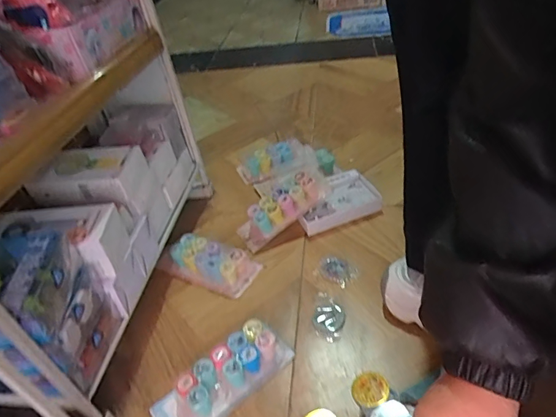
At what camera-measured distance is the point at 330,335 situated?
580 mm

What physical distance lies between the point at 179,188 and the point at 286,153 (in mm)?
258

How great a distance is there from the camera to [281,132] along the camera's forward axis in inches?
41.11

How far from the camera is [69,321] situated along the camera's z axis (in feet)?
1.512

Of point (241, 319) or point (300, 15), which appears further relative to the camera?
point (300, 15)

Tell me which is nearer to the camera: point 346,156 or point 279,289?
point 279,289

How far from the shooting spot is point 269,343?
54.8cm

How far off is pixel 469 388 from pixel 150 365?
0.425 metres

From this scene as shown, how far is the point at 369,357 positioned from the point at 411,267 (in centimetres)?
13.2

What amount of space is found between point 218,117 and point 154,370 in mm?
739

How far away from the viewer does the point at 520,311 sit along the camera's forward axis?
0.285 meters

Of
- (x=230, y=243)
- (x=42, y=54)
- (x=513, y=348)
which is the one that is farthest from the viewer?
(x=230, y=243)

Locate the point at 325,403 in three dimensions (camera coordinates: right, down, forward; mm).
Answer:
(59, 237, 512)

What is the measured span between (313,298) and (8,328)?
1.272 feet

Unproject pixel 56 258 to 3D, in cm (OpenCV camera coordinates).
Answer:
(-22.6, 5.1, 44.7)

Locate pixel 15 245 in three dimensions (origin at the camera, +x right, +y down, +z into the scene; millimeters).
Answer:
(-278, 39, 467)

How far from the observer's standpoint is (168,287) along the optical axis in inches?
27.34

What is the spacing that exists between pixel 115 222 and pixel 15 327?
0.176 m

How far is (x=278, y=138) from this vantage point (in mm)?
1029

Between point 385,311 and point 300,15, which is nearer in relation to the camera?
point 385,311

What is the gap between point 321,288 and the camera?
65.1 cm

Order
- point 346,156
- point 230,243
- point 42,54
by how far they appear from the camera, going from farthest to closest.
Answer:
point 346,156 → point 230,243 → point 42,54

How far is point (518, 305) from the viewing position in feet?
0.943
